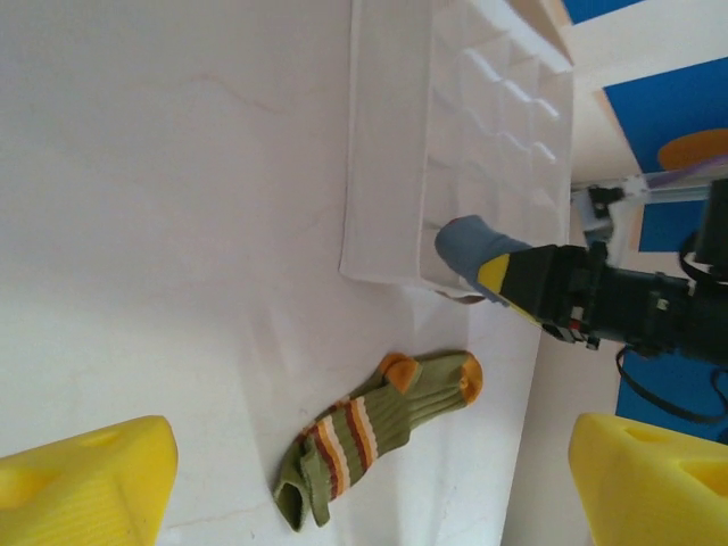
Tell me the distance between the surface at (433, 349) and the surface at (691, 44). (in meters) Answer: 0.496 m.
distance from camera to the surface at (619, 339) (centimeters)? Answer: 32.1 cm.
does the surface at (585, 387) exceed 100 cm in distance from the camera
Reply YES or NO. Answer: NO.
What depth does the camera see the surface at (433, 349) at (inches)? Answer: 22.9 in.
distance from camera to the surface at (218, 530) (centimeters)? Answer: 37.6 cm.
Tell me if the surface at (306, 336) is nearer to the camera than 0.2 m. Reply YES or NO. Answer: NO.
